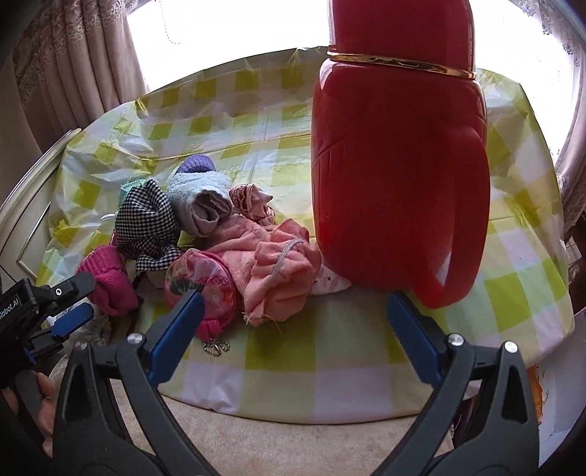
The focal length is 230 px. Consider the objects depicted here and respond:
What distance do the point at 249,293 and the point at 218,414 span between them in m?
0.109

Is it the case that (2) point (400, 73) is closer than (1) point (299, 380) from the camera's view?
Yes

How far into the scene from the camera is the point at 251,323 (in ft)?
0.472

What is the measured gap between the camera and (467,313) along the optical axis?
14.4 centimetres

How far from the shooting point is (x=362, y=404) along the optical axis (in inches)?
4.69

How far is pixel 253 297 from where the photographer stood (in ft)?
0.470

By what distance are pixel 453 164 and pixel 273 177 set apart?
263 mm

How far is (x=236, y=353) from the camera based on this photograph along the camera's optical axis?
6.27 inches

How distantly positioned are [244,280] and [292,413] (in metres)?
0.110

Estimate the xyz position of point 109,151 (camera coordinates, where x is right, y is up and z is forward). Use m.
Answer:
(-0.424, 0.174, 0.358)

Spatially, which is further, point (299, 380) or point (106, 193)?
point (106, 193)

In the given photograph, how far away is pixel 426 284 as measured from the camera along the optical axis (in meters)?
0.122

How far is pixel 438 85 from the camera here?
73 mm

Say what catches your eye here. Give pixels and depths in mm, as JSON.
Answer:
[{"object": "tabletop", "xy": [286, 351], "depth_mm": 157}]

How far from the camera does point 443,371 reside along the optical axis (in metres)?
0.052

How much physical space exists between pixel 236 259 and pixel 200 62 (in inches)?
24.81

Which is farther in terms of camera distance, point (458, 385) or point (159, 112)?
point (159, 112)

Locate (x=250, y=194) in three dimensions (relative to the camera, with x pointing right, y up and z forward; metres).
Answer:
(-0.042, 0.031, 0.203)
